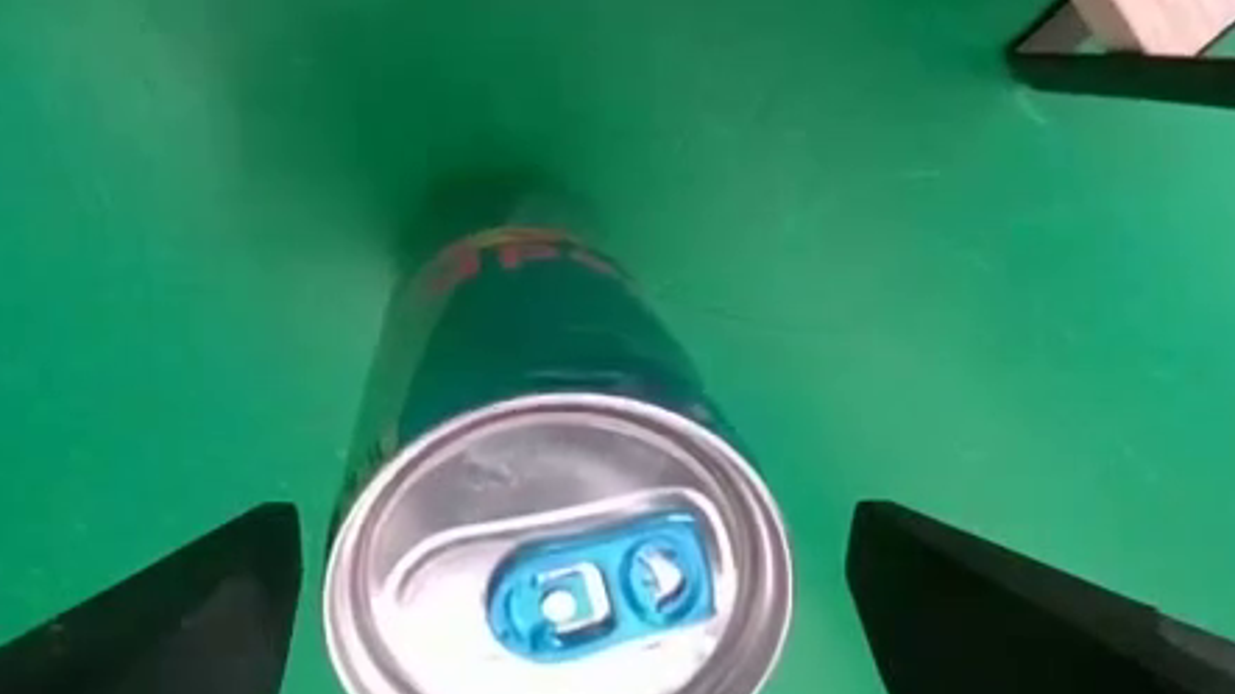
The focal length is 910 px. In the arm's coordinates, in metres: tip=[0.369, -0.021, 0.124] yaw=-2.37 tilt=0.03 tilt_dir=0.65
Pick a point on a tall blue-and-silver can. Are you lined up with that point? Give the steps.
Tall blue-and-silver can: pixel (558, 597)
Where the gripper would land: (597, 546)
Error right in the picture ≈ -0.004 m
Error up in the picture ≈ 0.000 m
Picture right, in the arm's axes = (cos(yaw), sin(yaw)) = (cos(-2.37), sin(-2.37)) = (-0.717, -0.697)
Picture up, in the arm's axes = (-sin(yaw), cos(yaw)) = (0.697, -0.717)
Move = error right × picture right + error up × picture up = -0.004 × (-0.717, -0.697) + 0.000 × (0.697, -0.717) = (0.003, 0.003) m
Goal = tip + move = (0.369, -0.021) + (0.003, 0.003) = (0.372, -0.018) m
Distance to move = √(0.003² + 0.003²) = 0.004 m
Lined up (within 0.02 m)? 0.004 < 0.02, so yes
